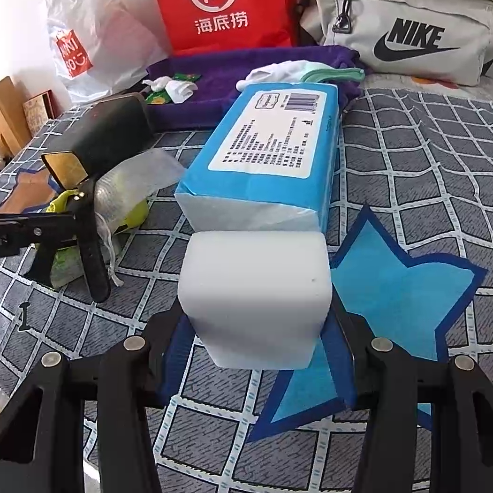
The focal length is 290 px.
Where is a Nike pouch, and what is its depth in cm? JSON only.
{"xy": [410, 29], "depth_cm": 32.5}
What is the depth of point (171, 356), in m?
0.075
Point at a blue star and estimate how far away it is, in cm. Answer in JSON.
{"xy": [410, 300], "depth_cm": 15.0}
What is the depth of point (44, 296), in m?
0.194
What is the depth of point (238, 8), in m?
0.385
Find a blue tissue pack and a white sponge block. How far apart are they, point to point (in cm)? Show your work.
Blue tissue pack: pixel (264, 169), depth ≈ 17.0 cm
White sponge block: pixel (253, 294), depth ≈ 9.0 cm
Offset across the image ≈ 5.2 cm
Depth offset = 17.0 - 9.0 = 8.0 cm
Distance = √(offset across the image² + depth offset²) = √(5.2² + 8.0²) = 9.5 cm
